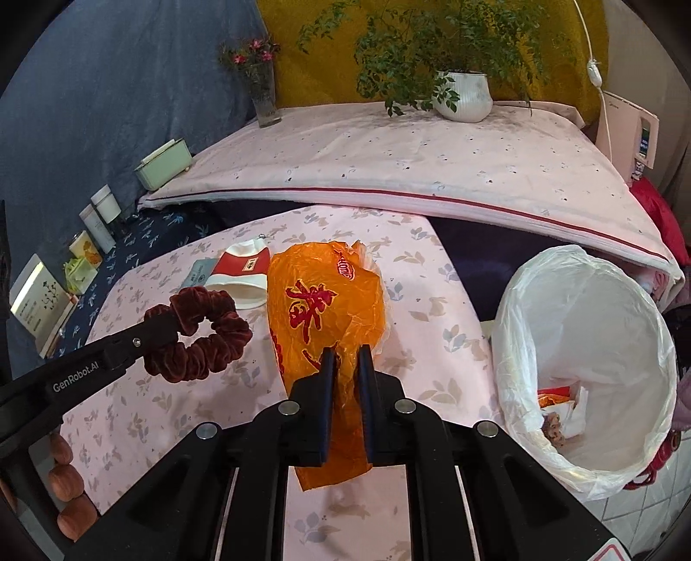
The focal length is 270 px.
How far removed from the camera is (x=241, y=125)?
985 millimetres

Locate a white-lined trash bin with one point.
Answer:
[583, 345]

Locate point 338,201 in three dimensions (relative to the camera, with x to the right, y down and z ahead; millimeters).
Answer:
(-13, -135, 391)

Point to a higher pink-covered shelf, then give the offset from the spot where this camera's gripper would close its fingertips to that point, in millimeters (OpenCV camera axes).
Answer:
[410, 164], offset (98, -232, 247)

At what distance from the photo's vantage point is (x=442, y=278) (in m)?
0.267

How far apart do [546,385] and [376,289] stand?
413 mm

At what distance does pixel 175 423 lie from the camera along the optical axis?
21.1 cm

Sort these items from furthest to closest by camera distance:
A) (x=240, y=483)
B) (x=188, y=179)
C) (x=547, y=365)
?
(x=188, y=179), (x=547, y=365), (x=240, y=483)

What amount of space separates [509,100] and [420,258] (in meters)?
0.796

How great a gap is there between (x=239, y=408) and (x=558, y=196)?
18.58 inches

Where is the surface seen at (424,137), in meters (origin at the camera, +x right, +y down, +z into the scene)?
(0.158, -0.315, 0.471)

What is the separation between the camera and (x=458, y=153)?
39.6cm

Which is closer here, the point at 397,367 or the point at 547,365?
the point at 397,367

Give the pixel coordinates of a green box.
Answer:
(164, 164)

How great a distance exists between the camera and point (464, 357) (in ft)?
0.670

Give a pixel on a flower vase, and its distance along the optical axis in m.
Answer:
(264,95), 0.822 m

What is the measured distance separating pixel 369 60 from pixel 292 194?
42.7cm

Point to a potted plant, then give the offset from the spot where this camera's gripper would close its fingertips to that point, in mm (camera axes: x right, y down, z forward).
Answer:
(462, 95), offset (272, -498, 336)

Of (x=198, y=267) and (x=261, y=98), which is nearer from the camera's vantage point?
(x=198, y=267)

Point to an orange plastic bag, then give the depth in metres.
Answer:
(324, 302), 0.134 metres

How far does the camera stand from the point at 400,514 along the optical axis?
13.6 cm

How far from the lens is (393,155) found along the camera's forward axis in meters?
0.424

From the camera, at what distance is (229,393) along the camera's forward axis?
226 mm
